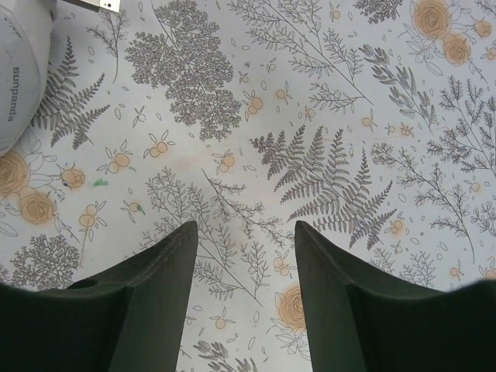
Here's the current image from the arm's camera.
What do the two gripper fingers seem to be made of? They look like they are made of dark, matte plastic.
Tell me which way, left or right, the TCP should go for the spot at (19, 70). left
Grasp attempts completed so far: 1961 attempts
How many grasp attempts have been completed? 1961 attempts
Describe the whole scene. A dark two-fingered gripper is held open over a pale surface printed with ferns, leafy sprigs and orange-tan flowers. A pale rounded object is partly in view at the left edge, with a metallic piece near the top left. The rest of the surface is mostly clear.
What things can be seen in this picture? There are two dark gripper fingers, a surface printed with plants, and a pale rounded object with a metallic piece near it, both cut off by the edge.
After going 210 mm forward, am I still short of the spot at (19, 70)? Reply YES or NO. NO
